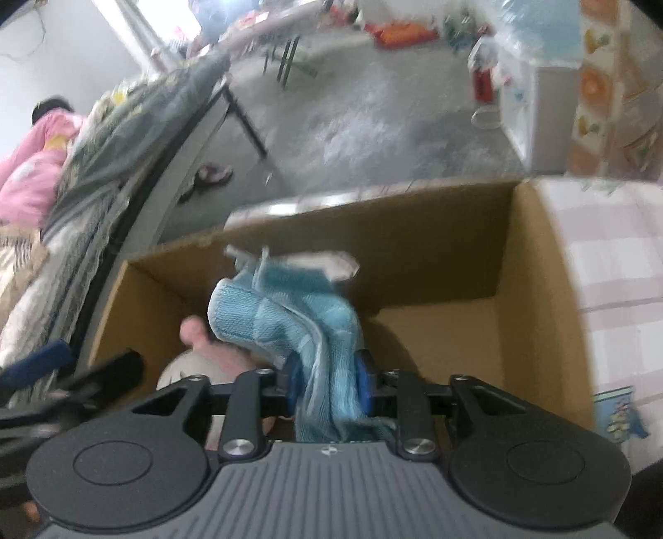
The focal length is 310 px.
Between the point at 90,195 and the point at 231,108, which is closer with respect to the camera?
the point at 90,195

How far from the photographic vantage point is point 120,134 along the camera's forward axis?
50.0 cm

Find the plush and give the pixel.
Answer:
(187, 369)

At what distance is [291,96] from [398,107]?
0.702 m

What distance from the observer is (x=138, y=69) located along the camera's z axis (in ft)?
5.586

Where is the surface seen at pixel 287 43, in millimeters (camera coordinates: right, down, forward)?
(-273, -1472, 1485)

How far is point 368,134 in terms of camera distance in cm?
102.9

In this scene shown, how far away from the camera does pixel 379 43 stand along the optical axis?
1.493m

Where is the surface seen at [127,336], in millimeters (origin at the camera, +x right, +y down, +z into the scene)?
(-153, 42, 192)

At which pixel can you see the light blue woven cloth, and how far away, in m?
[290,315], 0.128 m

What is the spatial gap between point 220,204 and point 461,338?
110.5 centimetres

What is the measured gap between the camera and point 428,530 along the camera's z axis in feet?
0.112

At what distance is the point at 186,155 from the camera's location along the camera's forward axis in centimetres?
77.8

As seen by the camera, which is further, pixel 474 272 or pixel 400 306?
pixel 400 306

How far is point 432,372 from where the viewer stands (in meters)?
0.187

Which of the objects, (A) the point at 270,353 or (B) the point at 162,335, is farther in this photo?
(B) the point at 162,335

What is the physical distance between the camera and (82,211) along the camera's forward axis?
0.420m

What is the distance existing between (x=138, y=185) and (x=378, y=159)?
0.708 meters

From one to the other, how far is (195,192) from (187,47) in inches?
88.68
